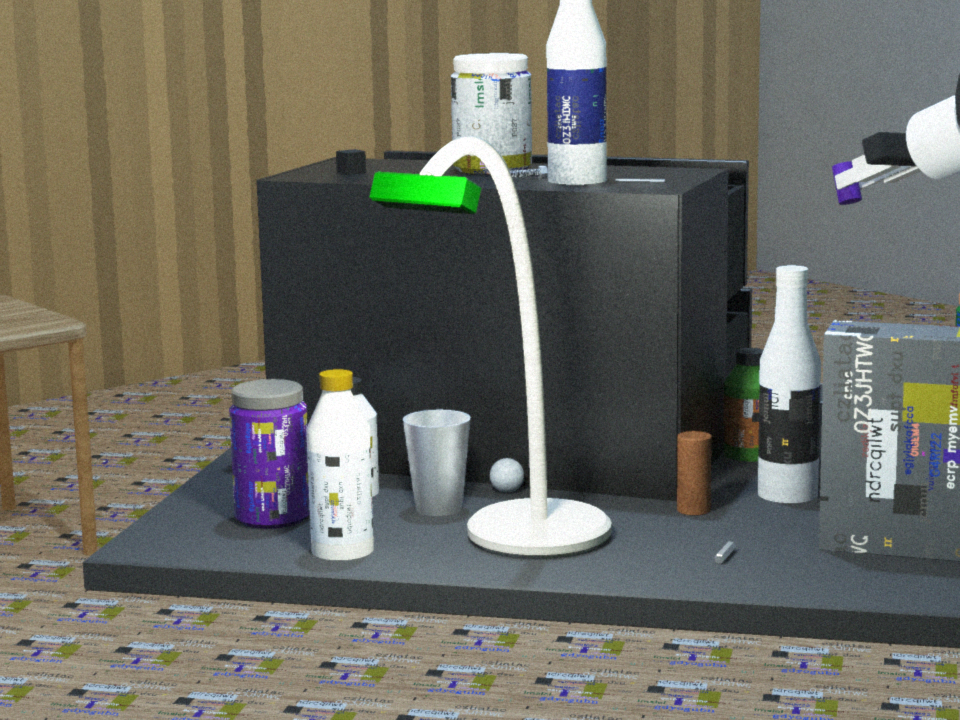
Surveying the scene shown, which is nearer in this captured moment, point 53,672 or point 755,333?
point 53,672

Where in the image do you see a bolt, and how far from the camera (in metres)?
(532, 172), 1.929 metres

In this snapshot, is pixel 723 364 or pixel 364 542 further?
pixel 723 364

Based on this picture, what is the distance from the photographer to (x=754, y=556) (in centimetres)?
171.0

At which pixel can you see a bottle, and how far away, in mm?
(339, 472), 1703 mm

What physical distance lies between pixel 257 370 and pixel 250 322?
15.6cm

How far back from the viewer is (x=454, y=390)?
6.347 feet

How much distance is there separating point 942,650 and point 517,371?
1495 millimetres

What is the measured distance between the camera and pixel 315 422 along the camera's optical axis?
5.597 ft

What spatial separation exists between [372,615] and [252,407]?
1596 millimetres

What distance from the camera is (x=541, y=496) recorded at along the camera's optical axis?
1.76m

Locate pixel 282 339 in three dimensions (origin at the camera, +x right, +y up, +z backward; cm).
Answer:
(-21.0, 2.2, -199.3)

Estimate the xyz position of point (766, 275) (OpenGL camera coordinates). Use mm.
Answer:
(969, 286, -6341)

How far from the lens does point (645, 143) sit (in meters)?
6.03

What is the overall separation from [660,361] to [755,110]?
460.9 centimetres

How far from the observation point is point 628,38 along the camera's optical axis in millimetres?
5910

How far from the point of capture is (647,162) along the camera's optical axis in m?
2.13

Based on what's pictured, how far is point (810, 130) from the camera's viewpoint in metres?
6.16

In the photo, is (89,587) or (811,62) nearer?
(89,587)
